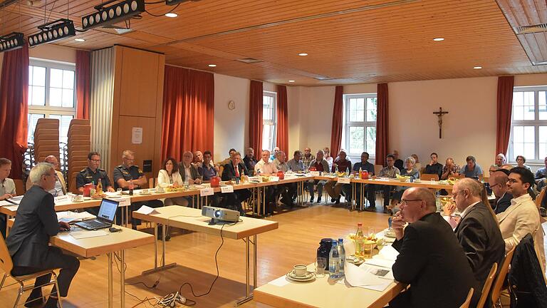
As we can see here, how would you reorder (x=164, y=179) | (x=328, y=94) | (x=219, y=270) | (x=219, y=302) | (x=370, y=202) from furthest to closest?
(x=328, y=94) → (x=370, y=202) → (x=164, y=179) → (x=219, y=270) → (x=219, y=302)

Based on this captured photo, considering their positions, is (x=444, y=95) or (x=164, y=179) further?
(x=444, y=95)

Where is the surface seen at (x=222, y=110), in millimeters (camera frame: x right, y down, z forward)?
(-1232, -1043, 10555)

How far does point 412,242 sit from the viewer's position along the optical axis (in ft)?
7.52

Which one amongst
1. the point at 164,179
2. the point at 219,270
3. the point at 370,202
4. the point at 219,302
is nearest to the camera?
the point at 219,302

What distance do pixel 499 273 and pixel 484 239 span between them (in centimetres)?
24

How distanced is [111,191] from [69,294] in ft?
7.11

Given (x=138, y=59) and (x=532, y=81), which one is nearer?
(x=138, y=59)

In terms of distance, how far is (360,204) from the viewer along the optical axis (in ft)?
29.1

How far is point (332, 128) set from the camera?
12273 millimetres

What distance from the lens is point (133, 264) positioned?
16.4ft

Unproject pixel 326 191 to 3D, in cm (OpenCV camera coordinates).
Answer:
(117, 83, 965)

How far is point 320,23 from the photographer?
5629 millimetres

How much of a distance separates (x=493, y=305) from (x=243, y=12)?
13.2 ft

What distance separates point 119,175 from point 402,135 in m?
7.44

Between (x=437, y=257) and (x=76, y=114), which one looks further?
(x=76, y=114)

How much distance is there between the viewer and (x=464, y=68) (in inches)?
352

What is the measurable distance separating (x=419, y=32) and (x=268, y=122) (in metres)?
6.60

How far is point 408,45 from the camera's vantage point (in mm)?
6879

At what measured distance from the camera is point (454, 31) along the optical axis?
19.2 ft

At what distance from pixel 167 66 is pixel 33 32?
2.88 meters

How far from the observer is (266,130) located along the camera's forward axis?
12125 millimetres

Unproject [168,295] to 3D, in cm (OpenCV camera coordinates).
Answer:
(-96, 129, 398)
